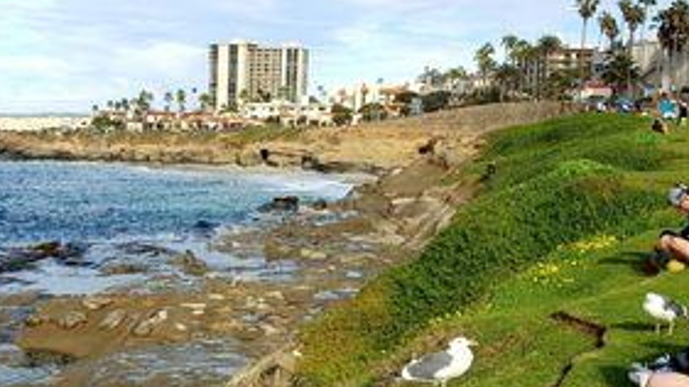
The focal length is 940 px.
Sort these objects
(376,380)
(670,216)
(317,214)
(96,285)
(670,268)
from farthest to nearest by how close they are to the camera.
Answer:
1. (317,214)
2. (96,285)
3. (670,216)
4. (670,268)
5. (376,380)

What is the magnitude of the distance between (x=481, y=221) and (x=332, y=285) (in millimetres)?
7889

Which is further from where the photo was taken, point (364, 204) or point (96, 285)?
point (364, 204)

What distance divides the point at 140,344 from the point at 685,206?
42.8 feet

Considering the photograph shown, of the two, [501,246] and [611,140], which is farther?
[611,140]

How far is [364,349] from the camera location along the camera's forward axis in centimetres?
1851

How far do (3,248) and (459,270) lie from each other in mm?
27979

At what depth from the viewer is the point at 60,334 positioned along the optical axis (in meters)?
24.3

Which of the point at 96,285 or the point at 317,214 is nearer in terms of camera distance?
the point at 96,285

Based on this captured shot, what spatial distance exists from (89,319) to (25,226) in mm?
31418

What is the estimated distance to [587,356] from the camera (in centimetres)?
1187

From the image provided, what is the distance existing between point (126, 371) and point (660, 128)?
35610 millimetres

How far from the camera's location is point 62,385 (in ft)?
65.8

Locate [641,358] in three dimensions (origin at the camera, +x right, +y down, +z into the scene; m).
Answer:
(3.37, 1.92, 11.52)

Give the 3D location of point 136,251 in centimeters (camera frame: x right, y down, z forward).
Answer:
(-938, 261, 4174)

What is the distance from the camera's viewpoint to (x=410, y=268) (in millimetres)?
22826

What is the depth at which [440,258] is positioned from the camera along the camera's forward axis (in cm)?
2286

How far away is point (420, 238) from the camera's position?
135ft

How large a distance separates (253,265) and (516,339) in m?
24.2

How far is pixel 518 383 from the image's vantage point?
11345mm

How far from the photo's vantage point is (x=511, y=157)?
183ft

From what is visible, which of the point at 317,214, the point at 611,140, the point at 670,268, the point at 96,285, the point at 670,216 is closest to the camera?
the point at 670,268

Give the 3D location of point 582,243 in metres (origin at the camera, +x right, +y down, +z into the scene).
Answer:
(5.10, 1.12, 21.67)
